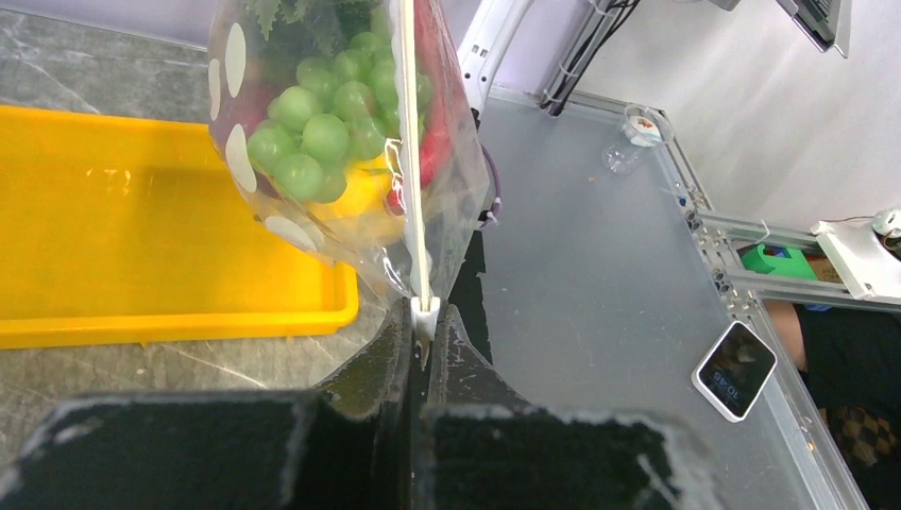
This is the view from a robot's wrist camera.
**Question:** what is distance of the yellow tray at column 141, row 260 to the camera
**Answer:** approx. 0.462 metres

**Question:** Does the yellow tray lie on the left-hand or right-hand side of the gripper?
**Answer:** left

